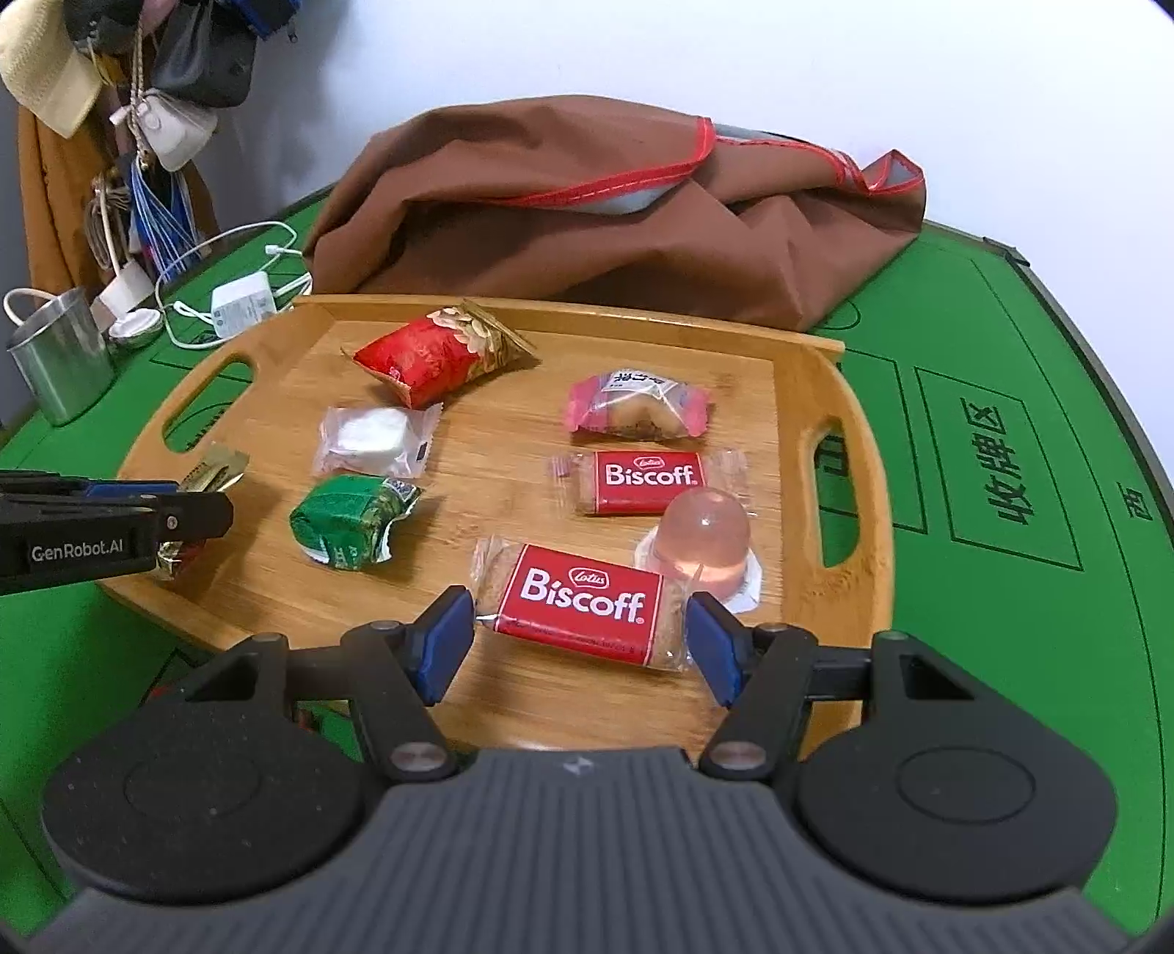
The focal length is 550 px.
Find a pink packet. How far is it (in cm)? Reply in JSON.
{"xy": [638, 404], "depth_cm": 24.4}
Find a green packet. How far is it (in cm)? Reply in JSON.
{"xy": [348, 517], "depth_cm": 19.0}
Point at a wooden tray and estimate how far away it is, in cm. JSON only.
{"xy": [839, 387], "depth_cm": 23.7}
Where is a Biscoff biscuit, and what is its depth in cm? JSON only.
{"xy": [646, 481], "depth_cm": 22.7}
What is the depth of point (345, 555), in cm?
19.8
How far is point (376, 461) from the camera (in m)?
0.231
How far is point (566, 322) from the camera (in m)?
0.318
